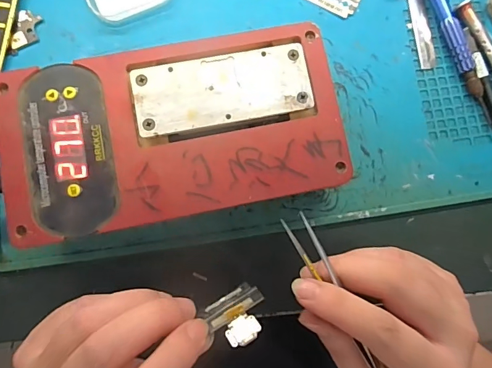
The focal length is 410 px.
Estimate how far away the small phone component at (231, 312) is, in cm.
21.2
